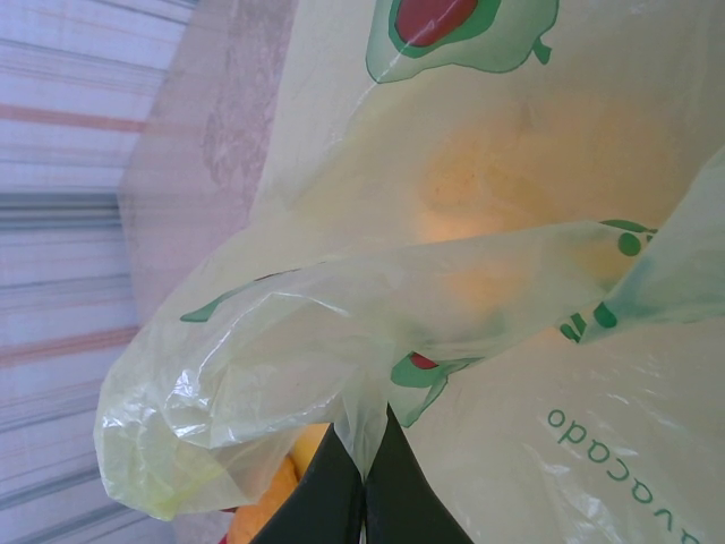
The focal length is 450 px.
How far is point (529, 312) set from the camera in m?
0.155

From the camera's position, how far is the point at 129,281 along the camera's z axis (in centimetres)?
87.1

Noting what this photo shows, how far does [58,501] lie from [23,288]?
1.191ft

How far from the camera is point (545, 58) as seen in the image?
6.79 inches

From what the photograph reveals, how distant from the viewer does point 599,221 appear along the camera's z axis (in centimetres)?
16.2

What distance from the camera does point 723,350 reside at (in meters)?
0.138

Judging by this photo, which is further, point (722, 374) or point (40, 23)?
point (40, 23)

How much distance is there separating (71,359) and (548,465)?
845mm

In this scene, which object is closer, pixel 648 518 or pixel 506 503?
pixel 648 518

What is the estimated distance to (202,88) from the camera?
465mm

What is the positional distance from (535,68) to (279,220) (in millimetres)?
216

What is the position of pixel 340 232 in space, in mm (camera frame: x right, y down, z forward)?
(-13, -24, 290)

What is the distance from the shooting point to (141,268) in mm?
753

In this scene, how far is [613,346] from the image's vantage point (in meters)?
0.164

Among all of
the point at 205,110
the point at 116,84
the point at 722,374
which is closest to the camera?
the point at 722,374

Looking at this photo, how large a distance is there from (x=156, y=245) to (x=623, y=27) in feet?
2.118

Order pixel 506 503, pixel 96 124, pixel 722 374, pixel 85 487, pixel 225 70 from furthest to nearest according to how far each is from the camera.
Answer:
1. pixel 85 487
2. pixel 96 124
3. pixel 225 70
4. pixel 506 503
5. pixel 722 374

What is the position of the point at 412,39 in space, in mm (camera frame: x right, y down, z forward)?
(26, -115, 221)

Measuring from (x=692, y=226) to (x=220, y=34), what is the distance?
1.395ft

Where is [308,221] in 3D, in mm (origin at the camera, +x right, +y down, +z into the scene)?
(-36, -34, 317)

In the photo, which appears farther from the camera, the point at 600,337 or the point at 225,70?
the point at 225,70

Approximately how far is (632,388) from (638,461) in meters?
0.028

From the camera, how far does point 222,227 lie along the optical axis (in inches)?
18.05
